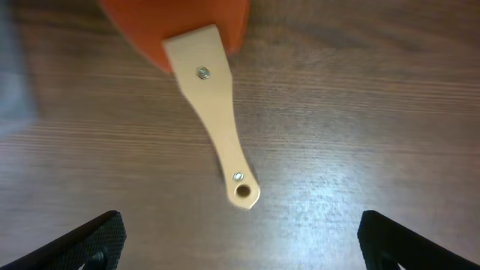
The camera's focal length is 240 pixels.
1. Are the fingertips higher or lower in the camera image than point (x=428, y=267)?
higher
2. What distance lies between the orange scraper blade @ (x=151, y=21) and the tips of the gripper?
roughly 0.124 m
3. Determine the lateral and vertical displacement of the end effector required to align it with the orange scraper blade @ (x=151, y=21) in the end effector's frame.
0.052 m left, then 0.072 m up
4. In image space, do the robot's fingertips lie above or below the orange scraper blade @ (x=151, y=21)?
below
